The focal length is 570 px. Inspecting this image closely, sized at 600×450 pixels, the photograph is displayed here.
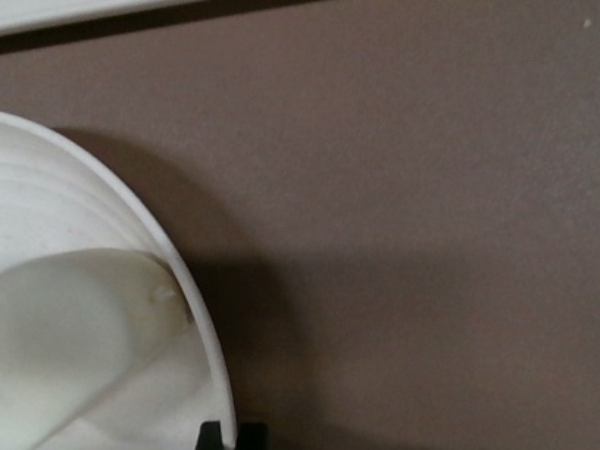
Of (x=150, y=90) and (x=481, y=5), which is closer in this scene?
(x=481, y=5)

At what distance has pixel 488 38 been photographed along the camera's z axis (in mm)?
156

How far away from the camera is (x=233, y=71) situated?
0.172m

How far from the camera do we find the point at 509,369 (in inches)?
6.02

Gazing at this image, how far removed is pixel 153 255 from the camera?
0.539 feet

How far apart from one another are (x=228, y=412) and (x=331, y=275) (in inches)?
1.87

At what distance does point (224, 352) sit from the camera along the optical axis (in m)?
0.170

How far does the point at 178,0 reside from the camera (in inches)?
6.74

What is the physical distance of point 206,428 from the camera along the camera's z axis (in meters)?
0.152

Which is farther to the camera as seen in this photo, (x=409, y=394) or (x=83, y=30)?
(x=83, y=30)

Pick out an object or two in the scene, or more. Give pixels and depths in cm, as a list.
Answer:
- bun [55,349]: 15.2 cm

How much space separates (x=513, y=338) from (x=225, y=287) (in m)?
0.082

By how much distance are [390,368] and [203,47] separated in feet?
0.362

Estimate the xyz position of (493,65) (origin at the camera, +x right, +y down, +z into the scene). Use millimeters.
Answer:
(51, -43, 156)

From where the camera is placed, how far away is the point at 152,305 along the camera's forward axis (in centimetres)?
15.6

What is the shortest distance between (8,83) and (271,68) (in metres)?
0.093

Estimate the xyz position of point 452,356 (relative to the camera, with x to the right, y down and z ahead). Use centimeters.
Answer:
(4.2, 3.6, 15.6)
